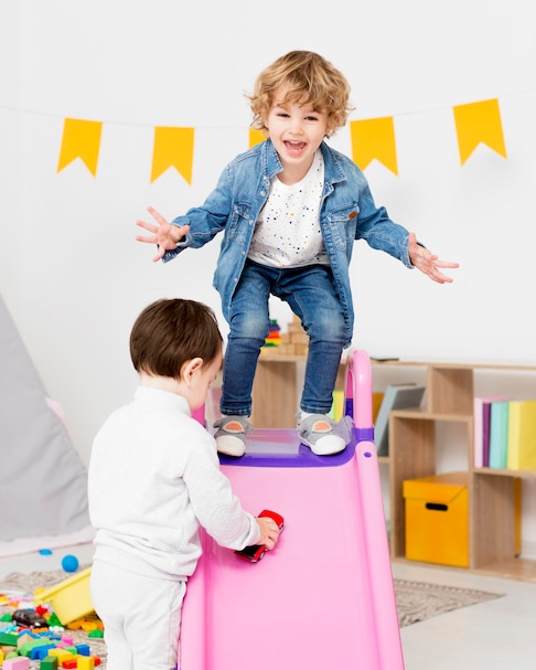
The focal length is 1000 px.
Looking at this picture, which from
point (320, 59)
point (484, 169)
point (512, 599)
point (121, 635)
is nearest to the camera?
point (121, 635)

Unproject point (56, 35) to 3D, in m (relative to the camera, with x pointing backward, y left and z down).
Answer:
(-3.95, 0.83, -1.18)

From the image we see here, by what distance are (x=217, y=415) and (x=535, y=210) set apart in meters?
1.14

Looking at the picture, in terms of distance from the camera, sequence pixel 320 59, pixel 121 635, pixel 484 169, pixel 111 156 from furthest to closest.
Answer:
pixel 111 156 → pixel 484 169 → pixel 320 59 → pixel 121 635

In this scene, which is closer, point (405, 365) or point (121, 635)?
point (121, 635)

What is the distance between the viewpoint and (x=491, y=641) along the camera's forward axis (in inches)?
87.2

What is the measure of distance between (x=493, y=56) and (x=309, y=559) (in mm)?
2007

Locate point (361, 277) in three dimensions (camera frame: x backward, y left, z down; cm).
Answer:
(-339, -32, -19)

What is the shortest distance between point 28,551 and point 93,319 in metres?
1.15

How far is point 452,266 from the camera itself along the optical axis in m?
1.74

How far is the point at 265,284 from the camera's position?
5.99 ft

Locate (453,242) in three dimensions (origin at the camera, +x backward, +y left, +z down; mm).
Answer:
(-3160, -585, -292)

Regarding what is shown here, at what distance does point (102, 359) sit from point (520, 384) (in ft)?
5.45

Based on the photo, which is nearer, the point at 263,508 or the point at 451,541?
the point at 263,508

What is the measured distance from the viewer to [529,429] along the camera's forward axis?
2.83m

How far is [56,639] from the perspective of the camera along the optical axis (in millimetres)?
2186

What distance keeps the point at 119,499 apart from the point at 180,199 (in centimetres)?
242

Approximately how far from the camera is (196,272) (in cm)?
368

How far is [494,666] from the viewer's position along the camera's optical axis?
2052 mm

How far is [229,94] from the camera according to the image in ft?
11.9

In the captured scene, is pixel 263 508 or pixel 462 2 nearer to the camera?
pixel 263 508

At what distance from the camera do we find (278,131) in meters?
1.72

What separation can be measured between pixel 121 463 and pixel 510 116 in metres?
2.03
